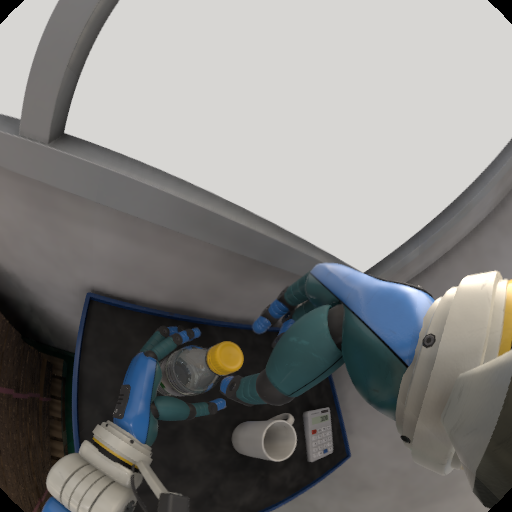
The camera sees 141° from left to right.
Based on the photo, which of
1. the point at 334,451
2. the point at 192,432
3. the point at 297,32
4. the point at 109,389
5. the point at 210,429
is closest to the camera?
the point at 297,32

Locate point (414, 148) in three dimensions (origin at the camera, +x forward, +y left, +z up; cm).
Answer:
(17.7, -19.2, 13.0)

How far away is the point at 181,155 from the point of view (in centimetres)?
16.1

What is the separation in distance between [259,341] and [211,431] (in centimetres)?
24.9

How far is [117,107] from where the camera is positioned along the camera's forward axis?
110 millimetres

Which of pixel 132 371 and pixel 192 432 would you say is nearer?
pixel 132 371

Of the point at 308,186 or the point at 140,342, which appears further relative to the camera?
the point at 140,342

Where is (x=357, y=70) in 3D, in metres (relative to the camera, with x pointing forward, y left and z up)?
(0.112, -0.087, 0.159)

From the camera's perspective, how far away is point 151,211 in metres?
0.167

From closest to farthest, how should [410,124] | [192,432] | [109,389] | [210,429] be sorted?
[410,124], [109,389], [192,432], [210,429]

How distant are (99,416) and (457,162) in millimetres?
670

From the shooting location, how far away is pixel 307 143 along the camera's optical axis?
17.0 centimetres

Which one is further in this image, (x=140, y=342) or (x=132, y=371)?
(x=140, y=342)

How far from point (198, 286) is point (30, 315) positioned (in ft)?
1.971

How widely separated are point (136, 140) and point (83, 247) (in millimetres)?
180

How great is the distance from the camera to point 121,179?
0.136 m

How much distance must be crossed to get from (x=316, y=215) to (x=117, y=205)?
0.219 meters

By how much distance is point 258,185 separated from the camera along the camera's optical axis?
0.201 metres

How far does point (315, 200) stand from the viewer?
0.227 metres

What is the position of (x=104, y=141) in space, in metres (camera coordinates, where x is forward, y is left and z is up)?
(0.128, 0.132, 0.100)

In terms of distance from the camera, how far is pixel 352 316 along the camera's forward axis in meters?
0.067

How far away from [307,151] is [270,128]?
4.4 centimetres

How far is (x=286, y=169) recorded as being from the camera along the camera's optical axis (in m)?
0.191
